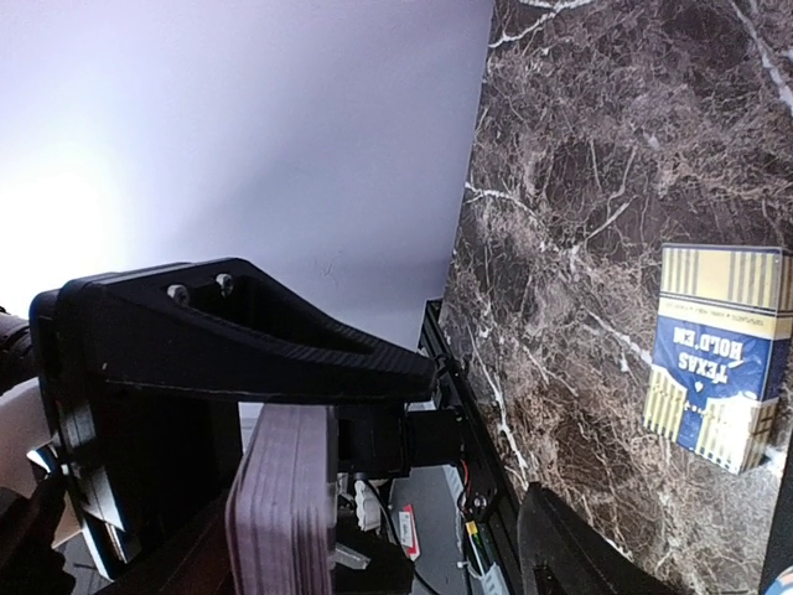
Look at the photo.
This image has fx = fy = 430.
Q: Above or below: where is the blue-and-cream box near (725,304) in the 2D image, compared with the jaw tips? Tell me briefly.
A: The blue-and-cream box near (725,304) appears above the jaw tips in the 2D image.
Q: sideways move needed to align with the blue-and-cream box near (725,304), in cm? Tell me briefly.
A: Estimate: 13.7 cm right.
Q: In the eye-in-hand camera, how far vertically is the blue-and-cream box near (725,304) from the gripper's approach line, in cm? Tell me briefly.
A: Shift 2.7 cm up to line up.
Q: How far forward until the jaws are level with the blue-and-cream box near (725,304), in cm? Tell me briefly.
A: 5.8 cm along the approach axis.
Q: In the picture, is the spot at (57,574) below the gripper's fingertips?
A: Yes.
